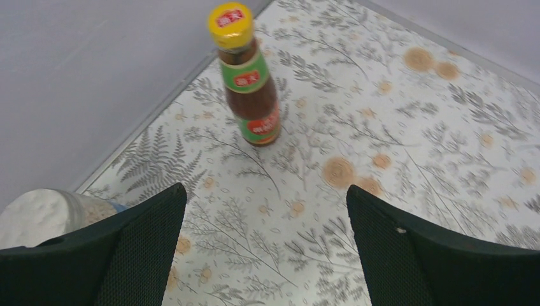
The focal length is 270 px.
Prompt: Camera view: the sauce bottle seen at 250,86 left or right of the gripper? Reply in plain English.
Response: The sauce bottle seen at 250,86 lies to the gripper's left.

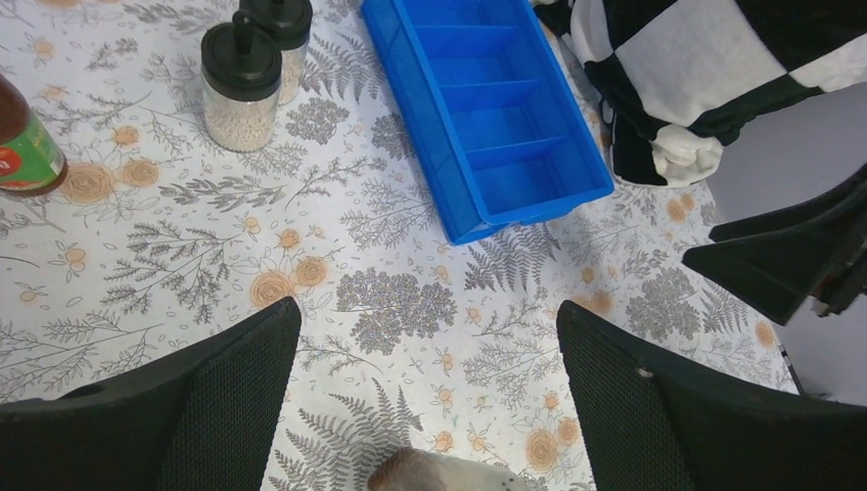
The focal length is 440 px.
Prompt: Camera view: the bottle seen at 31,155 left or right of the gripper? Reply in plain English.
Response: The bottle seen at 31,155 lies to the gripper's left.

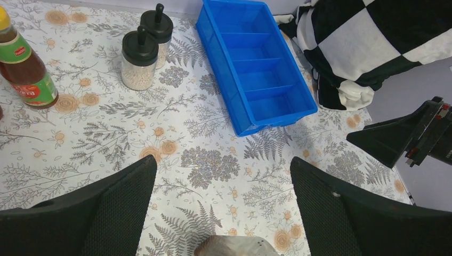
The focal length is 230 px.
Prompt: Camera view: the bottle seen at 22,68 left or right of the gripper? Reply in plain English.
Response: The bottle seen at 22,68 lies to the gripper's left.

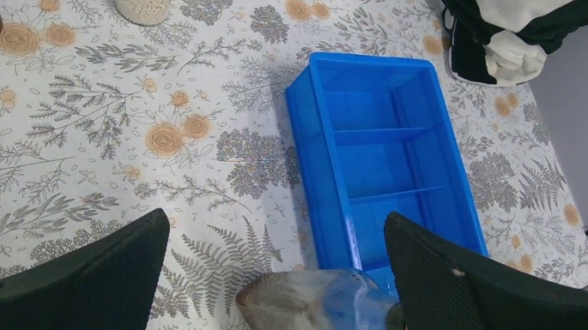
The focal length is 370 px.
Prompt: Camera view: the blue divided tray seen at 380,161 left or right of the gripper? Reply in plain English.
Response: The blue divided tray seen at 380,161 lies to the gripper's right.

